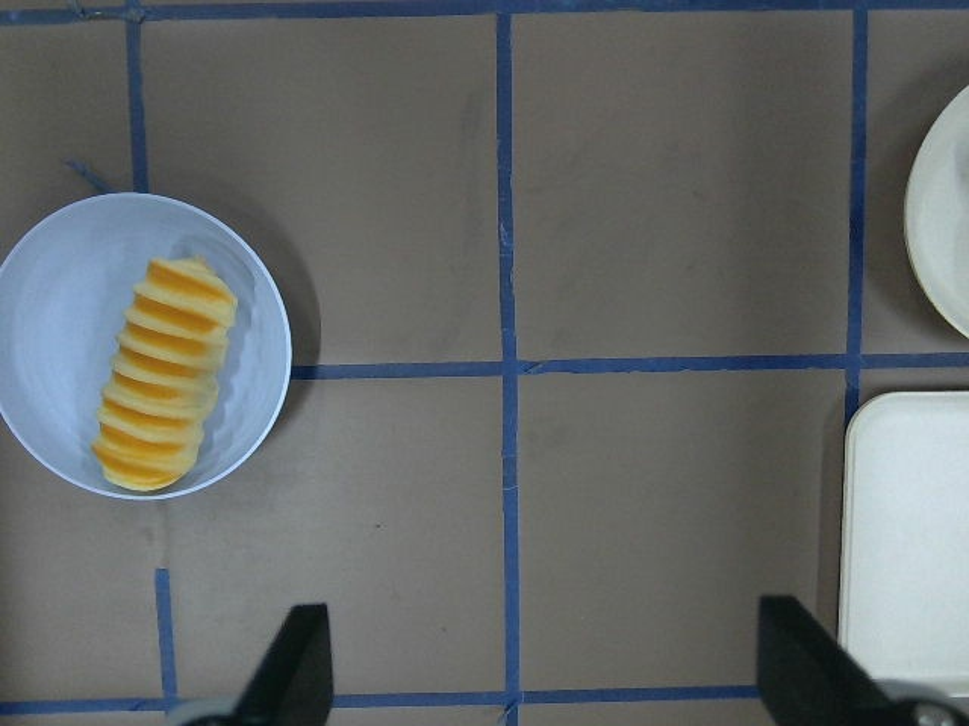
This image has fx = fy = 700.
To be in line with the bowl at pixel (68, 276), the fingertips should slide 29.5 cm left.
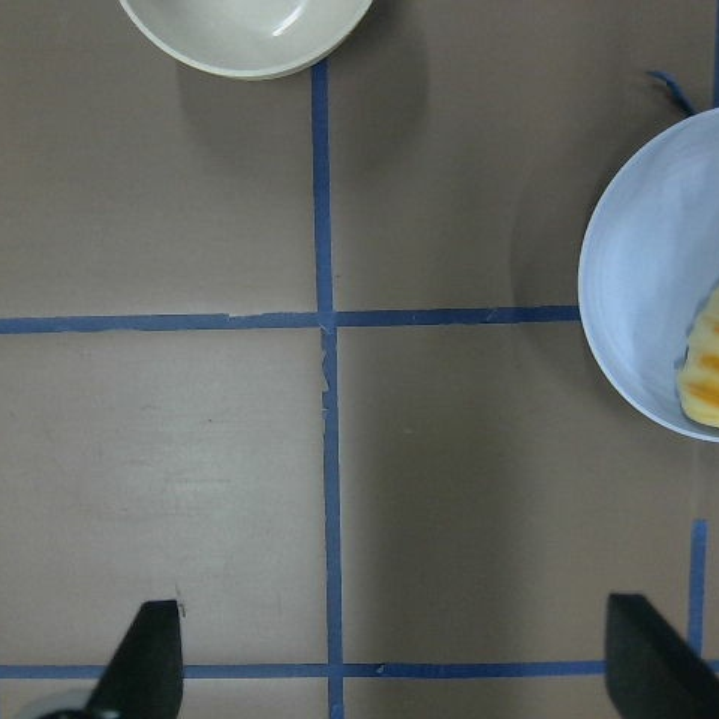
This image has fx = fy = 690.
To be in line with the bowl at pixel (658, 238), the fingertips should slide 18.6 cm right.
